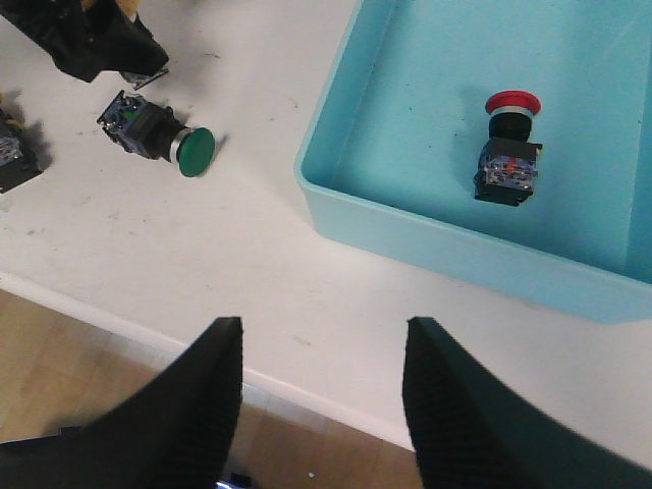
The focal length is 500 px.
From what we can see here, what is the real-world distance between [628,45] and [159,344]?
437mm

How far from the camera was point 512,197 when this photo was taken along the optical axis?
1.157 ft

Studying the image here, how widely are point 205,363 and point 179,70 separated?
372 mm

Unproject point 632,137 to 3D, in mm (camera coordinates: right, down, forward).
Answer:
(232, -74, 386)

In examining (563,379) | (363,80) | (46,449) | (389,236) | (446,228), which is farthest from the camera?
(363,80)

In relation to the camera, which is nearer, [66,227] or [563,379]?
[563,379]

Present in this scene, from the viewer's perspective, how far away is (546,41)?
0.418m

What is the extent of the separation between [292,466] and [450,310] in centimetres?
81.7

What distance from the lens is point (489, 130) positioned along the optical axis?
371 millimetres

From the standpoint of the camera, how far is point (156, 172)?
1.244ft

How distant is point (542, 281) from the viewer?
11.46 inches

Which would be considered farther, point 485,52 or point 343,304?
point 485,52

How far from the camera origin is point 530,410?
0.078 metres

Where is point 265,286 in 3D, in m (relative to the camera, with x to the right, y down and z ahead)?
(-0.045, 0.037, 0.350)

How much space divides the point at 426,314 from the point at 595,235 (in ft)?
0.443

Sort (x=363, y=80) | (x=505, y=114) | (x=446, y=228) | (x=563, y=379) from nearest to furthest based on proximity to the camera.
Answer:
(x=446, y=228)
(x=563, y=379)
(x=505, y=114)
(x=363, y=80)

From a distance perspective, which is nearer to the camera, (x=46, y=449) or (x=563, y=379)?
(x=46, y=449)

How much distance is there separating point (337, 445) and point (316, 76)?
854 mm

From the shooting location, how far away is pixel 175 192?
37.4 cm

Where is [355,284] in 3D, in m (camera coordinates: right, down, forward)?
(0.018, 0.036, 0.351)

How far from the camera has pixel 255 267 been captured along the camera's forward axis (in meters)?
0.355

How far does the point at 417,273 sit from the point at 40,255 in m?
0.267

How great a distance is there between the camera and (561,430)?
7.2 centimetres
